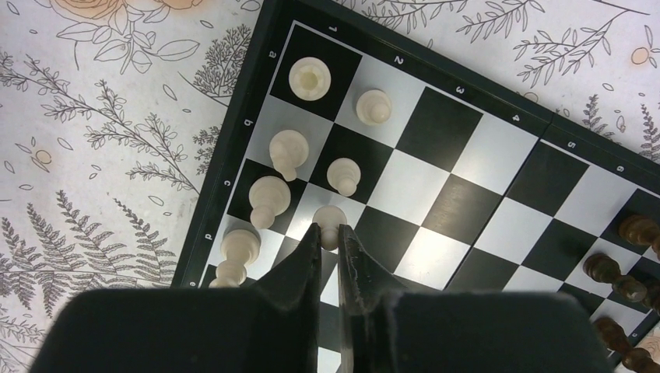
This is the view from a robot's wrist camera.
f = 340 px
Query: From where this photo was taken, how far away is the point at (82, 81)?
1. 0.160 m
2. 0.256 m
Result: 1. 0.160 m
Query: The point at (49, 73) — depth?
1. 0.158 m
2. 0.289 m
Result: 1. 0.158 m
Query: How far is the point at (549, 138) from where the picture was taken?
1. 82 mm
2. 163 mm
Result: 2. 163 mm
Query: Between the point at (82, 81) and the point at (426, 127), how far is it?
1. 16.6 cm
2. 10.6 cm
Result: 1. 16.6 cm
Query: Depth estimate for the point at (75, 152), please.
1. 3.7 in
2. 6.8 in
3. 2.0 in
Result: 2. 6.8 in
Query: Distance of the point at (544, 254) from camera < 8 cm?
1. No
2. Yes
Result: 1. No
